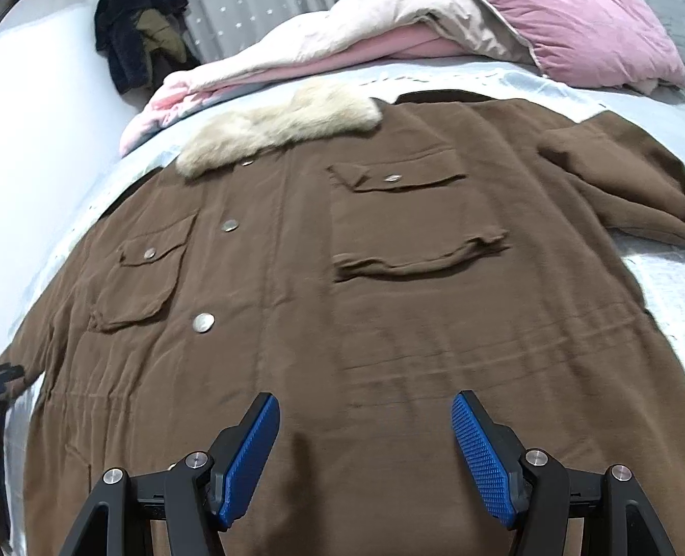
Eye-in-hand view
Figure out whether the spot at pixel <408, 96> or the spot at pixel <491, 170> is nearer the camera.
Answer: The spot at pixel <491, 170>
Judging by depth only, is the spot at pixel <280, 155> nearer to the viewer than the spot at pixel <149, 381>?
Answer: No
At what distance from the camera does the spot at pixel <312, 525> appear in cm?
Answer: 10.9 centimetres
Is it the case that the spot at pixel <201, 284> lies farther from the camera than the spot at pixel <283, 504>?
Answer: Yes
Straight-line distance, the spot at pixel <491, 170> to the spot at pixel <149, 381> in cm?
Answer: 30.1 centimetres
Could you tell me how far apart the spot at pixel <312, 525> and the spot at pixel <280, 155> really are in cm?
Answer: 32.8 centimetres
